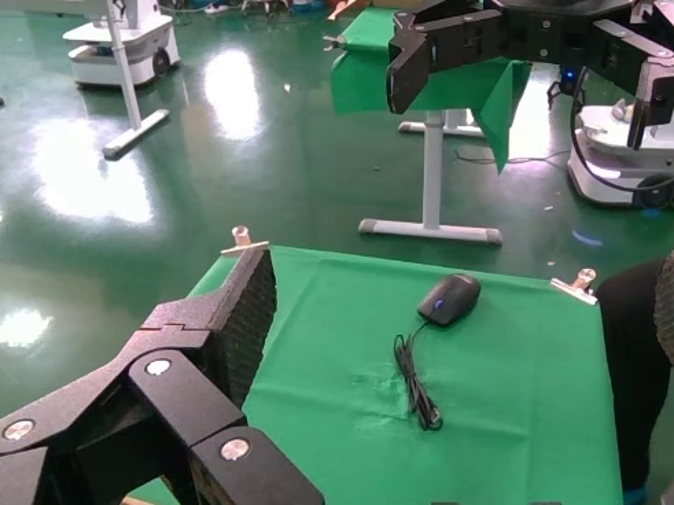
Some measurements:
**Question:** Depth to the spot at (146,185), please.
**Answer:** 259 cm

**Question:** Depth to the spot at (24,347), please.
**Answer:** 184 cm

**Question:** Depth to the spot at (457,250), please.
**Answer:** 214 cm

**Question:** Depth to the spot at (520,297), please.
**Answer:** 86 cm

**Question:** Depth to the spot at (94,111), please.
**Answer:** 325 cm

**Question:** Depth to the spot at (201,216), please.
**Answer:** 239 cm

